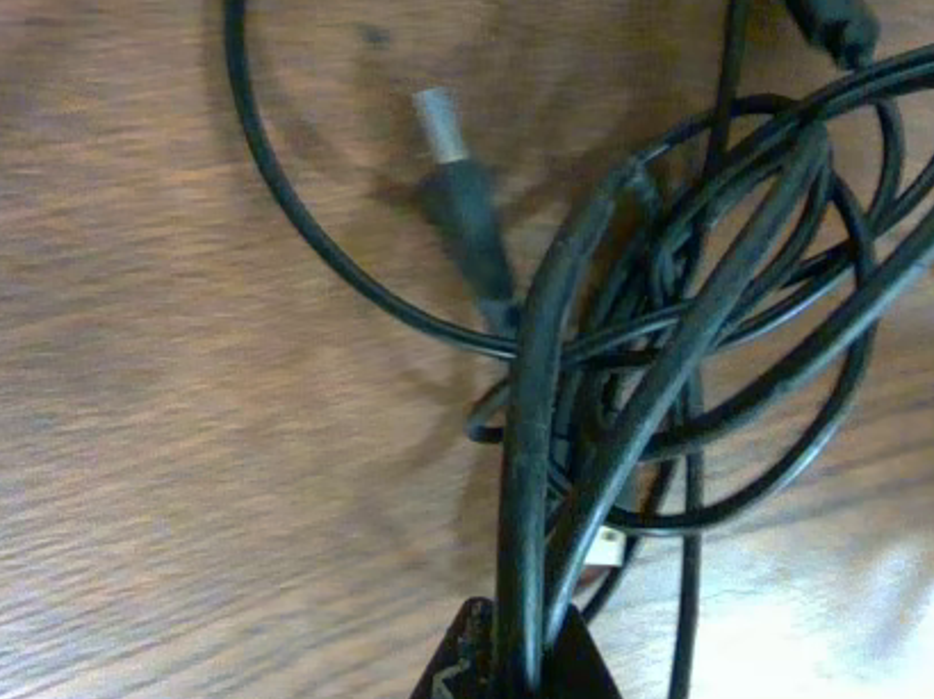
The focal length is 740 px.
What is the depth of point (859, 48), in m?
0.151
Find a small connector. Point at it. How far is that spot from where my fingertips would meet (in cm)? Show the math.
Where the fingertips would meet: at (529, 641), depth ≈ 9.5 cm
Small connector: at (456, 194), depth ≈ 14.1 cm
Forward = object depth − fingertip depth = 14.1 − 9.5 = 4.6 cm
Right of the fingertips ≈ -1.4 cm
Down from the fingertips ≈ -6.9 cm
Distance = √(forward² + right² + down²) = √(4.6² + (-1.4)² + (-6.9)²) = 8.4 cm
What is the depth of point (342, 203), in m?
0.135
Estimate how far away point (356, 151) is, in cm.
13.4
